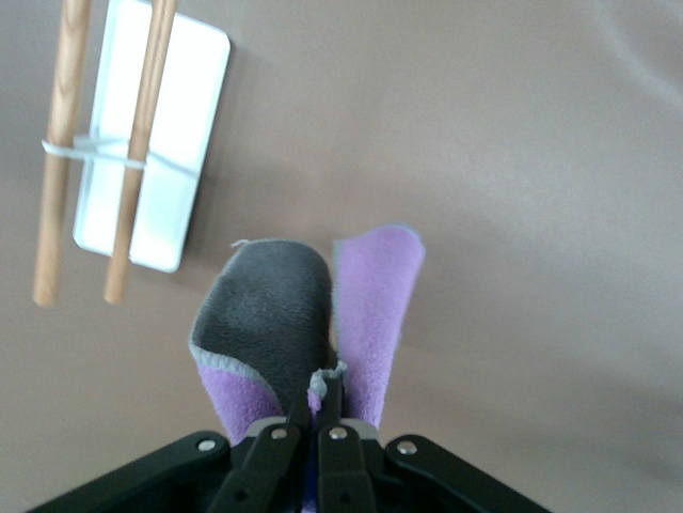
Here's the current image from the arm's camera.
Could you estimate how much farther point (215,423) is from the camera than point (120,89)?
5.2 inches.
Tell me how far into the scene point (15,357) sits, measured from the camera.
18.4 inches.
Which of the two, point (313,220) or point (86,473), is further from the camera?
Point (86,473).
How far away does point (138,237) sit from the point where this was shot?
16.7 inches.
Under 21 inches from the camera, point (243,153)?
Yes.
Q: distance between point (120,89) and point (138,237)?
5.6 inches.
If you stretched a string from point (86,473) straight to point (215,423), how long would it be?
7.2 inches.
